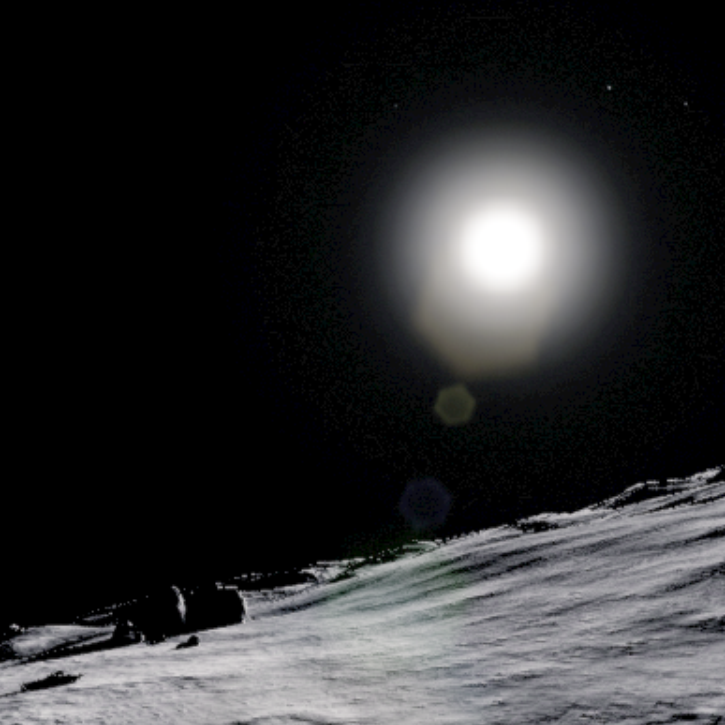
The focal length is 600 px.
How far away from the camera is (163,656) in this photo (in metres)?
59.1

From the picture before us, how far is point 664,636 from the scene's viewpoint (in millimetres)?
28330

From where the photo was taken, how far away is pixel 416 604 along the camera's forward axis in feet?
243

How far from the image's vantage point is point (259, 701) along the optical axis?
104ft

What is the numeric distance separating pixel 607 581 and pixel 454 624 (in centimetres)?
1486

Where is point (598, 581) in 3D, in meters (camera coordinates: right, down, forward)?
(22.53, 21.35, 51.93)

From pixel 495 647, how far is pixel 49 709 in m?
26.4

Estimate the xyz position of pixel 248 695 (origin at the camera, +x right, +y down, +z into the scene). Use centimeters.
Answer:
(-652, 1978, 3340)

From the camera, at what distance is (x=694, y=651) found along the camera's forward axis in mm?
24770

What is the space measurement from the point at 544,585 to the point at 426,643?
22714mm

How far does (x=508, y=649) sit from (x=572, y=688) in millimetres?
10797

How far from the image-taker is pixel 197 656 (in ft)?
186

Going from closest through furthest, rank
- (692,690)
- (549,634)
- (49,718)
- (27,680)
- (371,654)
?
(692,690) < (49,718) < (549,634) < (371,654) < (27,680)

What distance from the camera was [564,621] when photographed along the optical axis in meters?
38.4

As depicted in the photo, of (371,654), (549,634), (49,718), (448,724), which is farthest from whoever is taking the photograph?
(371,654)

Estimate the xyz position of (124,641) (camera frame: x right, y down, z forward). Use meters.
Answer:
(-20.11, 24.76, 51.58)

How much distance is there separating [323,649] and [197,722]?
2295cm

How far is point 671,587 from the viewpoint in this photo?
40.0m

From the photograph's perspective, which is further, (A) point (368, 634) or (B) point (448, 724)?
(A) point (368, 634)

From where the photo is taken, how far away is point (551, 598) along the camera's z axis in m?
50.0

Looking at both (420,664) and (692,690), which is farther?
(420,664)

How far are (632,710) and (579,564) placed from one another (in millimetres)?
51626
